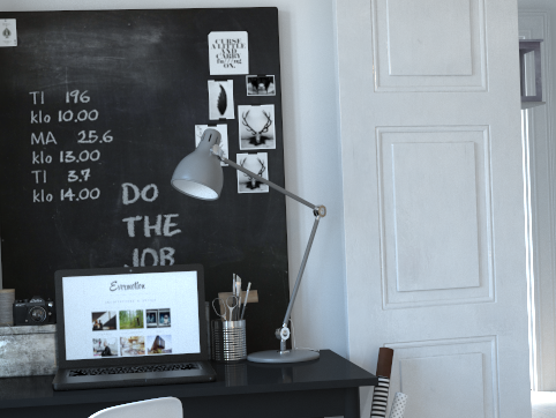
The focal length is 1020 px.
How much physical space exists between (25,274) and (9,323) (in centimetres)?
27

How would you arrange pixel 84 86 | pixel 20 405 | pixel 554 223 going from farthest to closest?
pixel 554 223, pixel 84 86, pixel 20 405

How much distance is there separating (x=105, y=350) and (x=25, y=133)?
2.61 feet

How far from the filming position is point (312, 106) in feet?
11.6

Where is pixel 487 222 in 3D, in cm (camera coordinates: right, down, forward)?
(71, 5, 353)

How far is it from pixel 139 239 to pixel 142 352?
47 cm

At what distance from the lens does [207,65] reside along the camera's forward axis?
3.42 m

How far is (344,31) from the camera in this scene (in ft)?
11.1

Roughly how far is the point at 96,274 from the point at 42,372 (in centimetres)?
34

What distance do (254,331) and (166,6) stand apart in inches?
44.7

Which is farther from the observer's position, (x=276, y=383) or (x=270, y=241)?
(x=270, y=241)

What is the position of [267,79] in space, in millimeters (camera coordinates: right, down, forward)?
(-38, -435, 3453)

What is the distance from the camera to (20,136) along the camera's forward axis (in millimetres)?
3325

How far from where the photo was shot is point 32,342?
9.88ft

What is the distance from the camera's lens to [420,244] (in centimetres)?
344

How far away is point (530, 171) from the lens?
22.3 ft

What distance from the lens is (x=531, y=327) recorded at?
22.4 feet

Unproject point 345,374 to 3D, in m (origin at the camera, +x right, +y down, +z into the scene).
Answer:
(0.19, 0.46, 2.82)

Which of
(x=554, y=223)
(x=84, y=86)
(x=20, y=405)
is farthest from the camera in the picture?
(x=554, y=223)

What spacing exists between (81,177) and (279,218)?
0.67 meters

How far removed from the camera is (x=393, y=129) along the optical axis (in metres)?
3.43

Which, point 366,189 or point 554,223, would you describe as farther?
point 554,223

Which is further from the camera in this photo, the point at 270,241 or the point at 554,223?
the point at 554,223
